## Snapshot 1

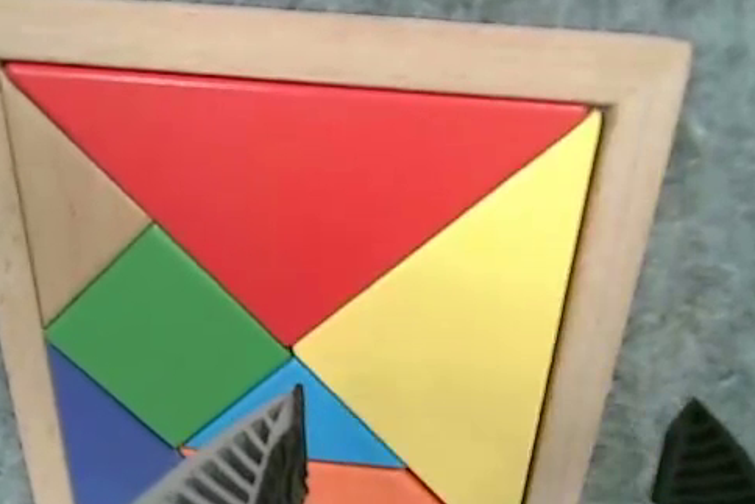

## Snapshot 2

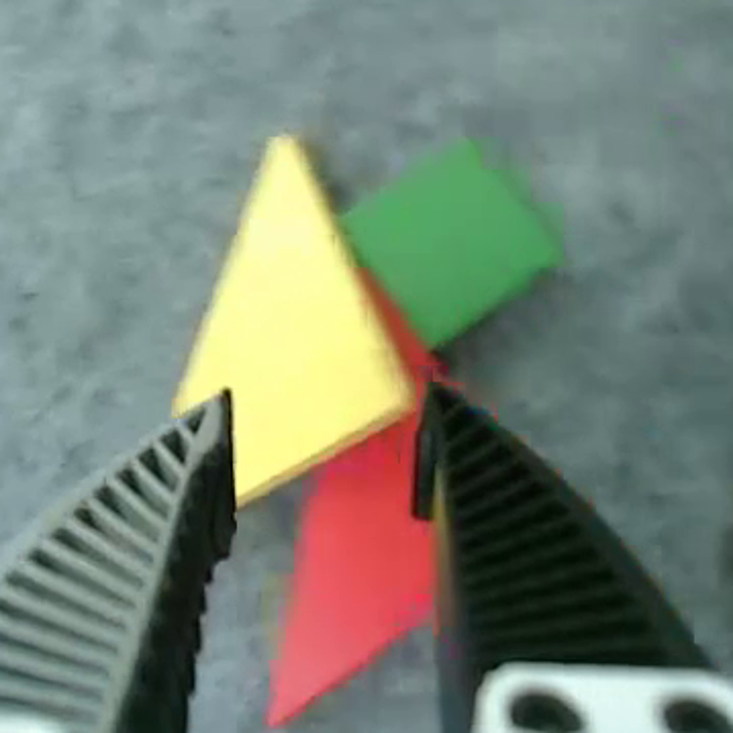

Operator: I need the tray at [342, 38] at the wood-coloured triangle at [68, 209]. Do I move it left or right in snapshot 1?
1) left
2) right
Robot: 1)
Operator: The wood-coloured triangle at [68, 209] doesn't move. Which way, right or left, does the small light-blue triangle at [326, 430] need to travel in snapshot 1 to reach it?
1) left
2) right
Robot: 1)
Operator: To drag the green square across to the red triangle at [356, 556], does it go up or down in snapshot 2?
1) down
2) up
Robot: 1)
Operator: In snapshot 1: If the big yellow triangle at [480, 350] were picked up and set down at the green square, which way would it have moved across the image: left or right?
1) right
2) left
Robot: 2)
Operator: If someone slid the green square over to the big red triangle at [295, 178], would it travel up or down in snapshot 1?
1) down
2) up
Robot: 2)
